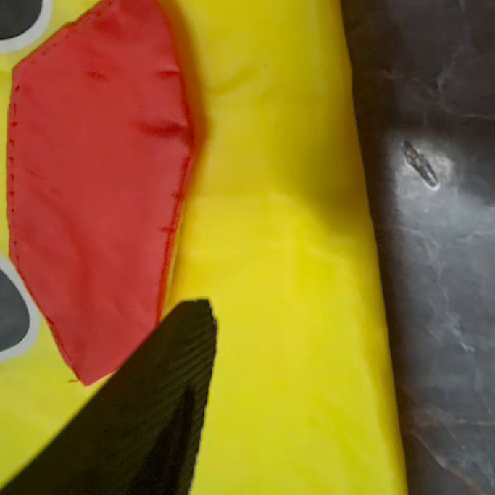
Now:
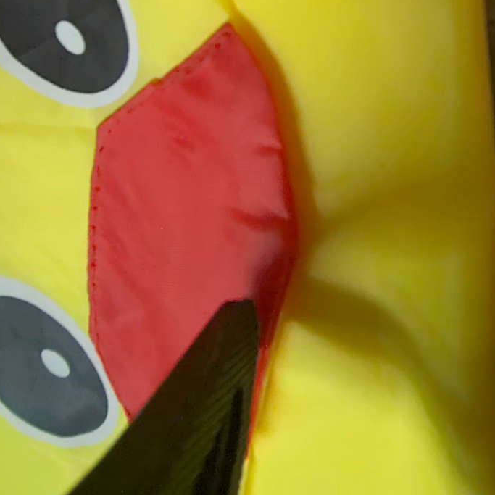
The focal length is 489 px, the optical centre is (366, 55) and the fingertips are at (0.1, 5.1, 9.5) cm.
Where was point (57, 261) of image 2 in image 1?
out of view
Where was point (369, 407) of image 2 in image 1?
[263, 263]
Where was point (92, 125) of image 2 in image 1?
[7, 67]
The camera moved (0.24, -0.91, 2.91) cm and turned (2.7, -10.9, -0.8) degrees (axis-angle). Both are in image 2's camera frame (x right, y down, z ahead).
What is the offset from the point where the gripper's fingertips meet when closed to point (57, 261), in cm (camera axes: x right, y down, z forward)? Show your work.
In image 1: out of view, so can't triangulate
Depth ≈ 13.1 cm
Right of the camera ≈ -8.3 cm
Down from the camera ≈ 5.2 cm
From the fingertips = (right, down, depth) - fingertips = (-8.3, 5.2, 13.1) - (0.1, 5.1, 9.5) = (-8.4, 0.1, 3.6) cm
Is that point where the fingertips would close? no
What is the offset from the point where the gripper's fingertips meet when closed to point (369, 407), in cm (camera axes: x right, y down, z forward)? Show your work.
In image 1: (263, 263)
Lens distortion: small
Without the rotation = (263, 263) rotated by (-2.7, 10.9, 0.8) degrees = (353, 285)
Shift in y = 285 - 407 = -122 px
Pixels from centre = 285 - 55 = 230 px
Depth = (focal length · move down - pixels from centre · move ahead) / shift = (489 · (-0.91) - 230 · 2.91) / (-122) = (-444.99 - 669.3) / (-122) = -1114.29 / (-122) = 9.1 cm
Right of the camera ≈ 0.0 cm
Down from the camera ≈ 6.1 cm
From the fingertips = (right, down, depth) - fingertips = (0.0, 6.1, 9.1) - (0.1, 5.1, 9.5) = (-0.1, 1.0, -0.4) cm
Is that point where the fingertips would close? yes
